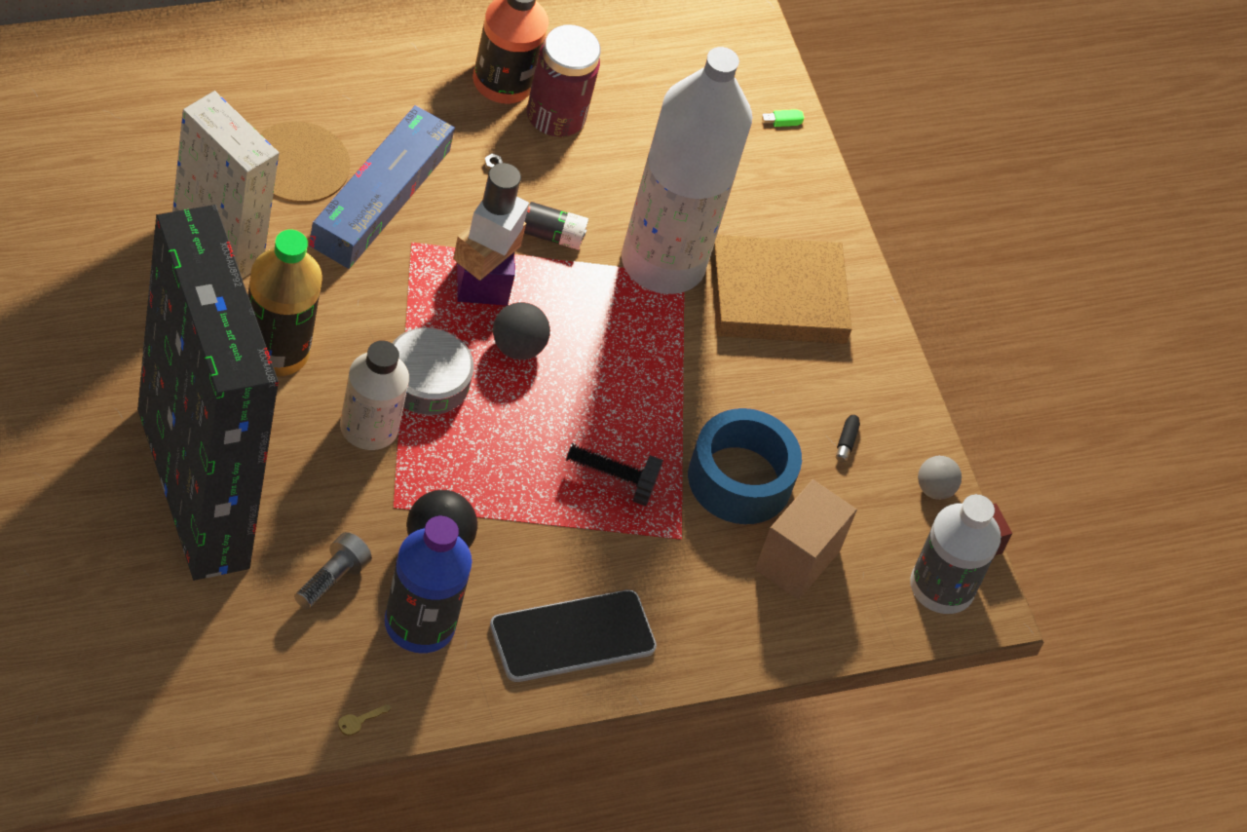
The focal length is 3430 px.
> Is the box at (x=227, y=174) more distant from the camera than 6 m? Return a boolean.
False
> Is the key at (x=357, y=722) more distant from the camera than 6 m? Return a boolean.
False
> Is the phone at (x=572, y=635) more distant from the camera than 4 m? Return a boolean.
False
> Is pixel (x=501, y=98) more distant from the camera than 2.4 m? Return a boolean.
True
> Is the bottle at (x=688, y=177) more distant from the camera than 2 m? Return a boolean.
True
> Is pixel (x=641, y=721) more distant from the camera than 2 m? Return a boolean.
True
> distance from camera to pixel (x=227, y=208)? Roughly is fine.
Approximately 3.3 m.
> camera-to-pixel (x=610, y=744) minus camera-to-pixel (x=163, y=431)? Roughly is fine.
Approximately 1.0 m.
